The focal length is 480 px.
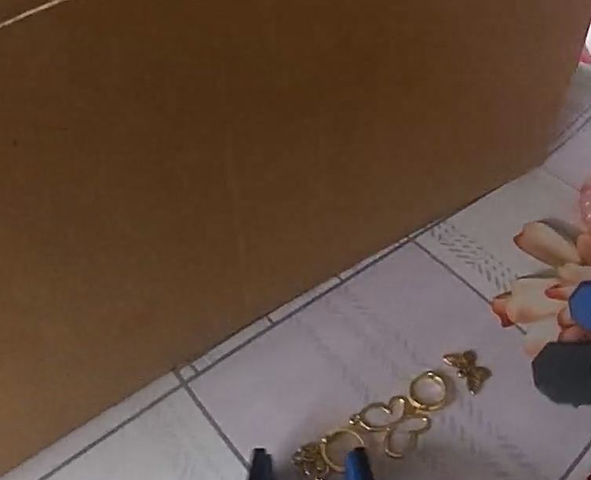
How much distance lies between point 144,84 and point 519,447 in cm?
13.5

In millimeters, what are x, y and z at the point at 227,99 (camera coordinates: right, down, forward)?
(-14, -30, 97)

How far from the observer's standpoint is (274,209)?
128 mm

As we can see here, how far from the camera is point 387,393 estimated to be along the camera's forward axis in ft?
0.450

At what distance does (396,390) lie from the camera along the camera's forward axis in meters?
0.137

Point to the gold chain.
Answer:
[384,424]

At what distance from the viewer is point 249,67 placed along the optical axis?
9.5 centimetres

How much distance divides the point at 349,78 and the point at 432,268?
0.087 metres

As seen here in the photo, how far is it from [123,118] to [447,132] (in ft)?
0.352

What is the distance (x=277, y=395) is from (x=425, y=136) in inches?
3.65

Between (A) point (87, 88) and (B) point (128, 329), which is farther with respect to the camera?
(B) point (128, 329)

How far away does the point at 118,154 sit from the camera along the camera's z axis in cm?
8.9

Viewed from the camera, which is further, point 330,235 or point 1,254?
point 330,235

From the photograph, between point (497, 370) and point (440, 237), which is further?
point (440, 237)

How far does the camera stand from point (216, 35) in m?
0.086

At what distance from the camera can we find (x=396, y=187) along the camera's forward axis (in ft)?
0.517

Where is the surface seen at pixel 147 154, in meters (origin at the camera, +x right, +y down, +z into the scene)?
(-0.029, -0.018, 0.094)

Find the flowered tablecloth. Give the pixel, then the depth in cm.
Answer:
[381,326], 15.5 cm

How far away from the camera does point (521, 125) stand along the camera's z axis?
18.3cm
